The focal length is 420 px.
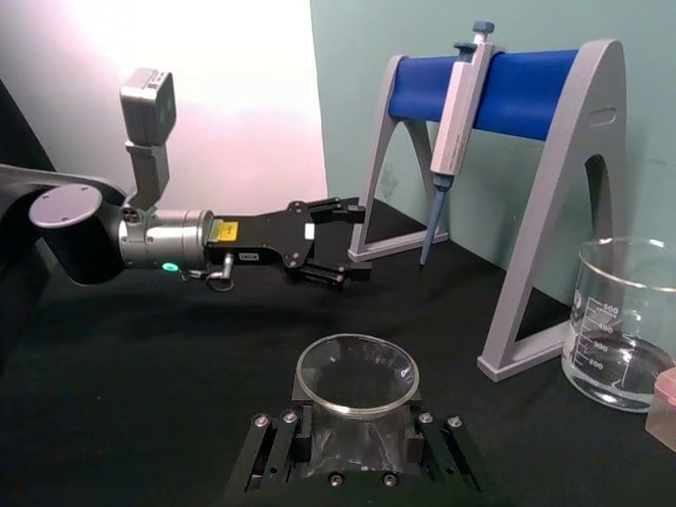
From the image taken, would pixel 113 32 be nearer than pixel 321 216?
No

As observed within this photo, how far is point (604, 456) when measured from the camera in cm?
29.6

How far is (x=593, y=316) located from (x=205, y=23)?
0.94m

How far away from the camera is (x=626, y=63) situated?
0.36m

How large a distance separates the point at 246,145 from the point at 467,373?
0.83 m

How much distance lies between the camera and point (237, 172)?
41.77 inches

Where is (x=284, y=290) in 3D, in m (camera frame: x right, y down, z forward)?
(-0.066, 0.048, 0.543)

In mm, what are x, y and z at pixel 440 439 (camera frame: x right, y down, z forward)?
(36, 64, 142)

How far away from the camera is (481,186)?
565 mm

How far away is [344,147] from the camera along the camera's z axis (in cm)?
97.3

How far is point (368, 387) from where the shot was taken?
7.01 inches

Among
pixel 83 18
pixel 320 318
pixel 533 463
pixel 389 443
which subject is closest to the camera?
pixel 389 443

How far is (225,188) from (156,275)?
1.631 feet

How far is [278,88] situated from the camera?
1.01 m

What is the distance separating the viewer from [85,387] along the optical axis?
40.2 centimetres

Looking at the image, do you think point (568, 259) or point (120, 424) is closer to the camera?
point (120, 424)

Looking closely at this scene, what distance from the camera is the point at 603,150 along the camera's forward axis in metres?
0.32

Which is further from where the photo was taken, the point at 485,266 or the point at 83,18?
the point at 83,18

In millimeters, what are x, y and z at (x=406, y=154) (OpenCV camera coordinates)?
(125, -175, 735)

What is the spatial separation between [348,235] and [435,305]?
0.26 meters

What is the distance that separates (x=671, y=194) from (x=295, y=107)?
0.85 meters

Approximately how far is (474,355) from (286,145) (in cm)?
81.1

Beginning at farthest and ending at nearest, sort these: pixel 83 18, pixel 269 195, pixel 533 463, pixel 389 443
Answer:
pixel 269 195, pixel 83 18, pixel 533 463, pixel 389 443
